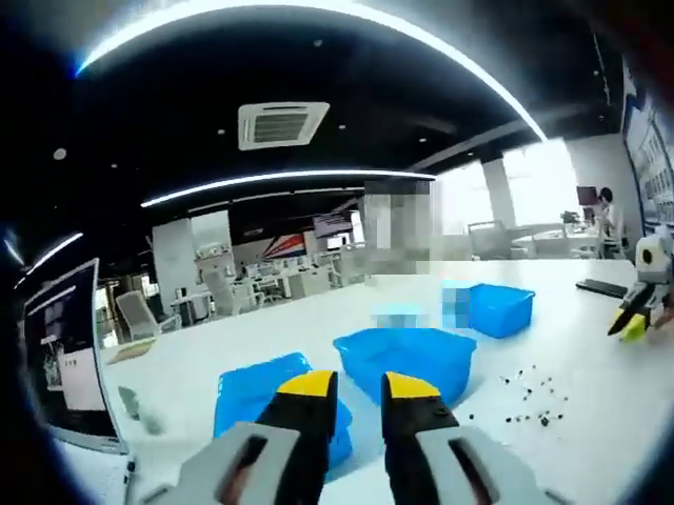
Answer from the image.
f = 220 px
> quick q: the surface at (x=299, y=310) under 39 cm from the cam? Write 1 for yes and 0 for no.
0
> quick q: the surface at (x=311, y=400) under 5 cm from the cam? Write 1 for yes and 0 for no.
0
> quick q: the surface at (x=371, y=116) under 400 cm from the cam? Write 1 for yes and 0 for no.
1
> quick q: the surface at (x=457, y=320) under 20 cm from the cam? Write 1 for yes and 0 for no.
0
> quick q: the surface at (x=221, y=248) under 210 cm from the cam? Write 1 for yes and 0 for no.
0
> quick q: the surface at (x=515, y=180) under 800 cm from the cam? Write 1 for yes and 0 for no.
1
